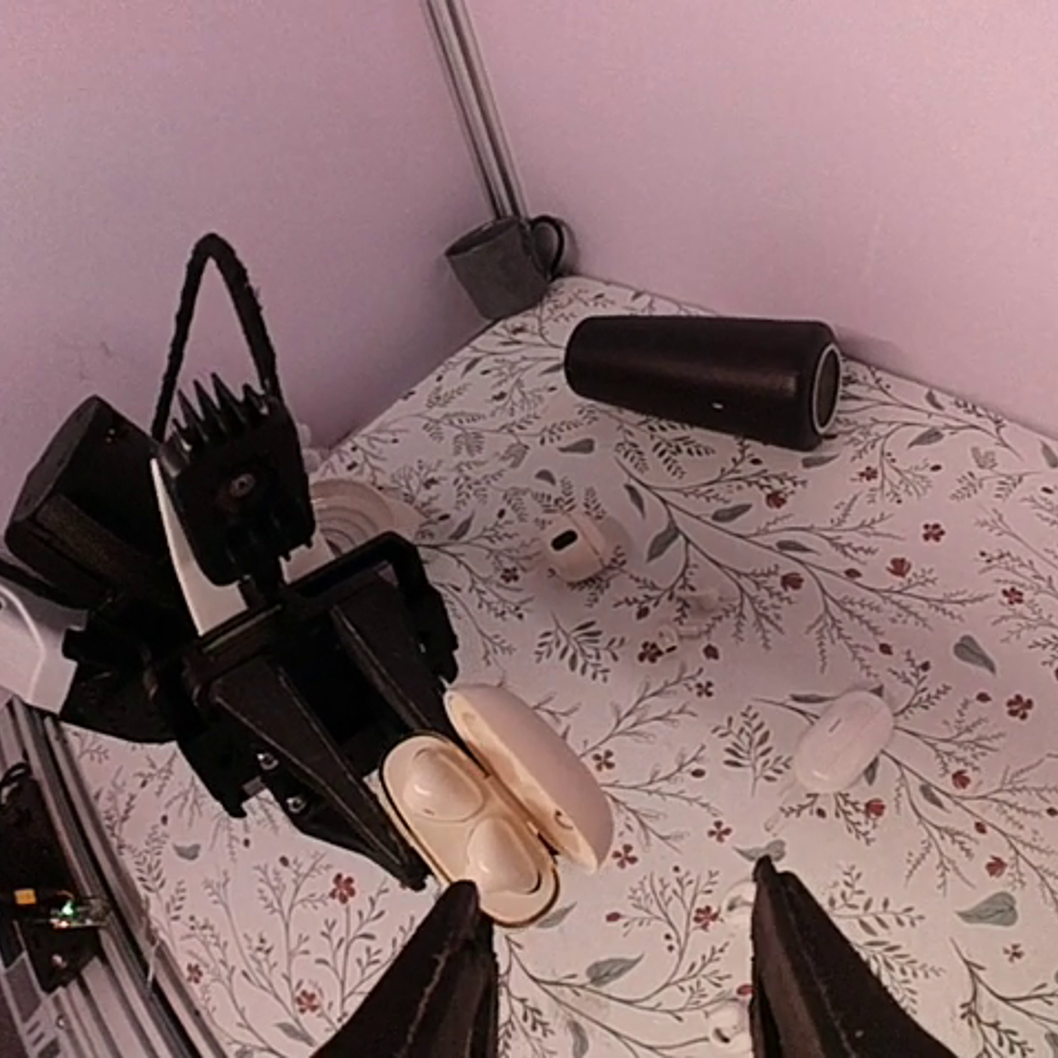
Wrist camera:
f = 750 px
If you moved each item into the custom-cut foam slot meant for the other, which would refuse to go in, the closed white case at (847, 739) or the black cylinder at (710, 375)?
the black cylinder
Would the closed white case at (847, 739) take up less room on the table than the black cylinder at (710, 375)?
yes
